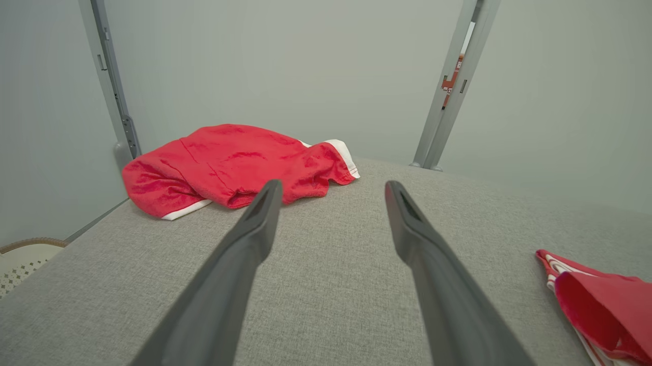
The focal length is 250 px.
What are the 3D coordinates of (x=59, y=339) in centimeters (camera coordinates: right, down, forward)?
(-19.4, 12.0, 16.5)

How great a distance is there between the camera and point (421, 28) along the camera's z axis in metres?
0.609

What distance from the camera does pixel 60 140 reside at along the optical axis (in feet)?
1.641

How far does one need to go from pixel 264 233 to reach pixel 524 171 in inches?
35.74

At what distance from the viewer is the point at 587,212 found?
0.392 metres

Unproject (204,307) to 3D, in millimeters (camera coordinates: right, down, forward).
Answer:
(-29, 31, 58)

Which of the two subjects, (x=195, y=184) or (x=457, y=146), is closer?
(x=195, y=184)

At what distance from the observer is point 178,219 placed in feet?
0.916

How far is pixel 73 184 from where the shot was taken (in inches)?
21.36

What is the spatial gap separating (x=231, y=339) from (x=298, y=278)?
17.2cm

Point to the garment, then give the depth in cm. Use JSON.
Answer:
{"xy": [595, 305], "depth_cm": 18.9}

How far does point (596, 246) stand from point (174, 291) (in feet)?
1.615

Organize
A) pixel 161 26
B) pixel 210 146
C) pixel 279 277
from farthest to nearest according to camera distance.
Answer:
pixel 161 26 > pixel 210 146 > pixel 279 277

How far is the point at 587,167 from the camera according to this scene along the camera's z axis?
705 millimetres

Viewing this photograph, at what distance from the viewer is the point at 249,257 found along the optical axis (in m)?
0.075

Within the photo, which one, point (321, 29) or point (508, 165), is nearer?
point (321, 29)

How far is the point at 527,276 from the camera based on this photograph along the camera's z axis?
251mm

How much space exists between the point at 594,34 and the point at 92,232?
40.44 inches
